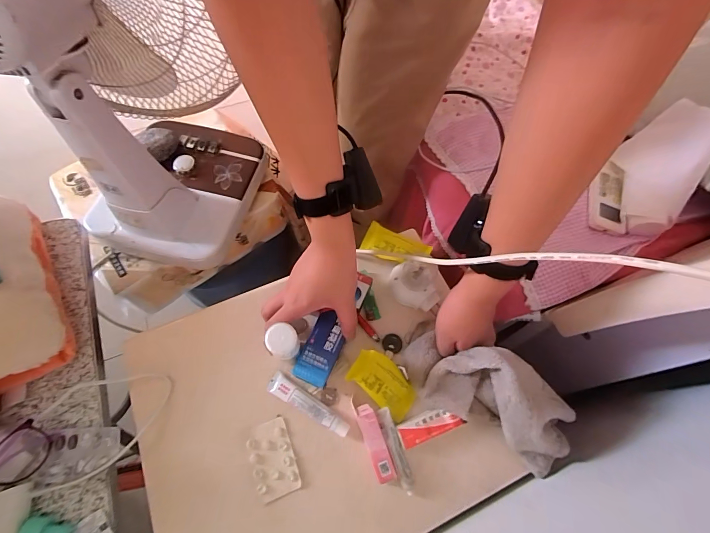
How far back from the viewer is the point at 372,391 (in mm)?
436

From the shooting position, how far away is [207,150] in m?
0.644

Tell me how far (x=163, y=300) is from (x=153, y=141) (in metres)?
0.297

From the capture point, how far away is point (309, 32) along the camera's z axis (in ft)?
0.887

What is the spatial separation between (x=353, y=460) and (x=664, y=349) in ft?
1.355

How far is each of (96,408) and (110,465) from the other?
74mm

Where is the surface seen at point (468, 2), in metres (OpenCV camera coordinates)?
(0.125, -0.292, 0.379)

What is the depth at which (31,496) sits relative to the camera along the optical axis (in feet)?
1.275

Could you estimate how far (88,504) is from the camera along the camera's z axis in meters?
0.397

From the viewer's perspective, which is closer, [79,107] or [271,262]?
[79,107]

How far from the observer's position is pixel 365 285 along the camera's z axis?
1.585 feet

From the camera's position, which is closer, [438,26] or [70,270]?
[438,26]

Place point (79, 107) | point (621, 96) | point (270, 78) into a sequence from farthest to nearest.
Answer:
1. point (79, 107)
2. point (270, 78)
3. point (621, 96)

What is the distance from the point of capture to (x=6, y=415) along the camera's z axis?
42.9cm

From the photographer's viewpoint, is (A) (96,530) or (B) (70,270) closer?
(A) (96,530)

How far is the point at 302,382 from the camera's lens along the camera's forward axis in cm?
45.8

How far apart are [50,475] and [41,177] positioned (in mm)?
1249

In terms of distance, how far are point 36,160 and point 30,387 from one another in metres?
1.198

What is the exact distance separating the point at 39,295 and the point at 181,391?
234 millimetres

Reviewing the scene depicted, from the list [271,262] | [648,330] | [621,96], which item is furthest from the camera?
[271,262]

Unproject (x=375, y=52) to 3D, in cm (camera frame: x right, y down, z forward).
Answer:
(2.4, -25.2, 40.4)

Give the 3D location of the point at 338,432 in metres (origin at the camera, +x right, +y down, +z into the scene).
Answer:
(-0.021, 0.203, 0.427)

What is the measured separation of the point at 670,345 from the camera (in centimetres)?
43.0
